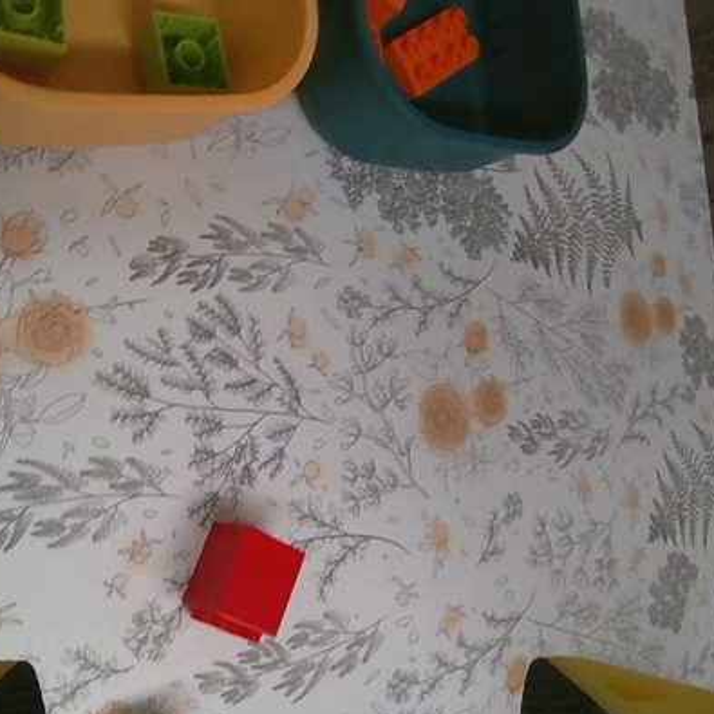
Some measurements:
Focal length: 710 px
Query: Which has the larger distance to the camera, the long green lego at pixel column 179, row 46 or the teal container at pixel column 517, row 100?
Result: The teal container is more distant.
Query: Estimate the red lego at pixel column 244, row 577's real width, not how big it looks in the image.
Result: My estimate is 0.042 meters.
Query: From this vantage point, how far off is the red lego at pixel column 244, row 577?
Result: 0.286 meters.
